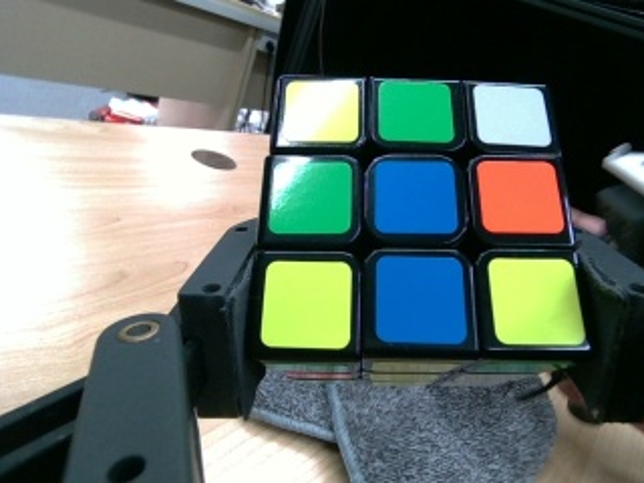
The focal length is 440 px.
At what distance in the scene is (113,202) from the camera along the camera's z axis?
13.48 inches

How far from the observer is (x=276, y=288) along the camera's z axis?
0.282ft

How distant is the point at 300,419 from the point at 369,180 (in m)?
0.162

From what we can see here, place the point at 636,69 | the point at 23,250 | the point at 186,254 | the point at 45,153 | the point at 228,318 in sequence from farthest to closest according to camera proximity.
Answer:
the point at 636,69
the point at 45,153
the point at 186,254
the point at 23,250
the point at 228,318

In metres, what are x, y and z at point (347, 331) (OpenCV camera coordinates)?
(0.005, 0.017, 0.082)

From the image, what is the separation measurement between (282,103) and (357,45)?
1332mm

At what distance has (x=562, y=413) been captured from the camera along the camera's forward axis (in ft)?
0.995

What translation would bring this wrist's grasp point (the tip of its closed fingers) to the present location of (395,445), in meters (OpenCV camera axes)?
(0.018, 0.097, 0.107)

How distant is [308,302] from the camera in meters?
0.084

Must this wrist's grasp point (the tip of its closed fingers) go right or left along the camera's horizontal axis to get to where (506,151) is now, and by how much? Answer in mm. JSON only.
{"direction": "right", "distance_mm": 20}

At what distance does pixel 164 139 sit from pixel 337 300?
1.479 ft

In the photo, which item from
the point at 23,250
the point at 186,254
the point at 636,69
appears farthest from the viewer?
the point at 636,69

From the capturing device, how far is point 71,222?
30.4cm

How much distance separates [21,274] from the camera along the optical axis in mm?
250

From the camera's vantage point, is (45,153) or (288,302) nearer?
(288,302)

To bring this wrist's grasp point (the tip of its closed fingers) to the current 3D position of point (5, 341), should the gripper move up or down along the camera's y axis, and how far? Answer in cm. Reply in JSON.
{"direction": "down", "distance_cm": 3.9}

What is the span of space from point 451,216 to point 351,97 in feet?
0.119

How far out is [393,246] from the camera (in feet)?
0.285

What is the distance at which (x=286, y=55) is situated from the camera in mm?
1457

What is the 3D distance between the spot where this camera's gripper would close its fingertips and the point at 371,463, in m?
0.139

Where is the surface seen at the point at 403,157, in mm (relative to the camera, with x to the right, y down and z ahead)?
(18, -18, 92)

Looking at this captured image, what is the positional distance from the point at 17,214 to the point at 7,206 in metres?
0.011

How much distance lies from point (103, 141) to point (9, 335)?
26.0 cm

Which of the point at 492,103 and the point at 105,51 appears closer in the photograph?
the point at 492,103

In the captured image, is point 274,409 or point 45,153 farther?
point 45,153

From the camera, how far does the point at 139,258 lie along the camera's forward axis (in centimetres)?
29.6

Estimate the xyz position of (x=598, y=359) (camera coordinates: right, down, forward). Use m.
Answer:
(0.049, 0.021, 0.074)
